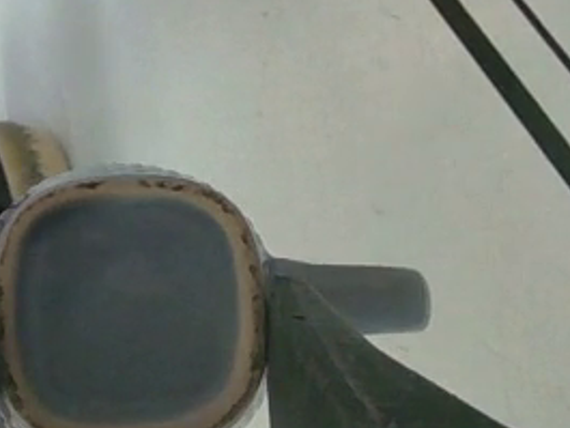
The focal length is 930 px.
### So is pixel [287, 418] further from the camera than 8 centimeters, would you say? (Y/N)
Y

### Tell me which of pixel [519, 422] and pixel [127, 61] is more distant from the lens. Tell me briefly.
Pixel [127, 61], by depth.

### I want to know how far pixel [97, 319] is from the camera. Tell me briefly.
Depth: 13.4 centimeters.

